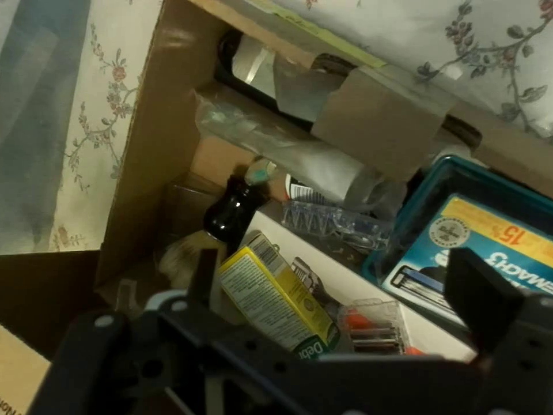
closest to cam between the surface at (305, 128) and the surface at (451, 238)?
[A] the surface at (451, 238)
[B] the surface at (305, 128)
[A] the surface at (451, 238)
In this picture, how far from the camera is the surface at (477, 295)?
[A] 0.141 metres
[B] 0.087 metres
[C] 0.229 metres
[A] 0.141 metres
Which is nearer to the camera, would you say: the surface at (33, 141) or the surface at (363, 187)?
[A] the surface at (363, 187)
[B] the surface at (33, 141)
[A] the surface at (363, 187)
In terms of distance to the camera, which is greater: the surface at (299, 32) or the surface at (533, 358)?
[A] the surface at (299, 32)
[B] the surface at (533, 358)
[A] the surface at (299, 32)
